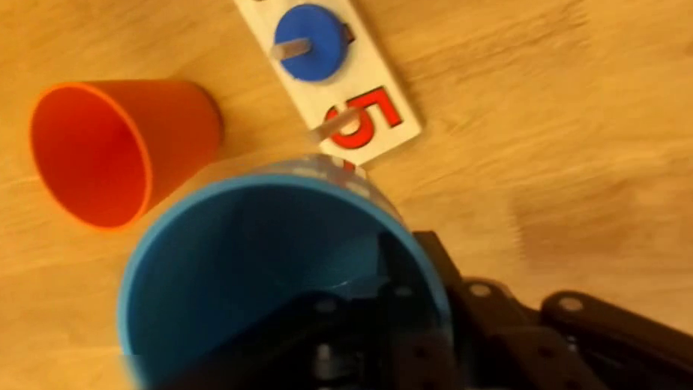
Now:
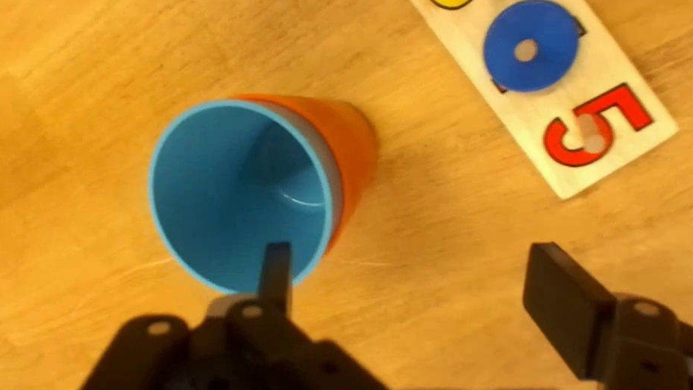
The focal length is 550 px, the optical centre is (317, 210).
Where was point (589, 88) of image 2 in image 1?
[358, 85]
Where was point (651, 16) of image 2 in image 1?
[413, 31]
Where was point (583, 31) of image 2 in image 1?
[352, 37]
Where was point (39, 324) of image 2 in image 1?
out of view
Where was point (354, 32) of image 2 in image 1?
[190, 2]
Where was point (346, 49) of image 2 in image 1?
[184, 16]
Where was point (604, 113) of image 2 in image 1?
[367, 108]
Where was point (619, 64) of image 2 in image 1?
[379, 69]
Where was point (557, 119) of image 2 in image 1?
[334, 107]
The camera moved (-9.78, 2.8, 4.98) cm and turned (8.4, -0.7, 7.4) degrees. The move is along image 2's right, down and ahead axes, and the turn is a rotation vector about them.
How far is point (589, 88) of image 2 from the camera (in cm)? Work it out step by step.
Match in image 1: (358, 85)
Lens distortion: small
Without the rotation = (358, 85) rotated by (-8.4, 0.7, -7.4) degrees = (353, 163)
Disparity in x = 353 − 589 = -236 px
Pixels from centre = 353 − 317 = 36 px
Depth = (focal length × move right − pixels from centre × move ahead) ÷ disparity = (550 × (-9.78) − 36 × 4.98) ÷ (-236) = (-5379 − 179.28) ÷ (-236) = -5558.28 ÷ (-236) = 23.6 cm
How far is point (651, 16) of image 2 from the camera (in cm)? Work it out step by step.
Match in image 1: (413, 31)
Lens distortion: small
Without the rotation = (413, 31) rotated by (-8.4, 0.7, -7.4) degrees = (398, 105)
Disparity in x = 398 − 651 = -253 px
Pixels from centre = 398 − 317 = 81 px
Depth = (focal length × move right − pixels from centre × move ahead) ÷ disparity = (550 × (-9.78) − 81 × 4.98) ÷ (-253) = (-5379 − 403.38) ÷ (-253) = -5782.38 ÷ (-253) = 22.9 cm
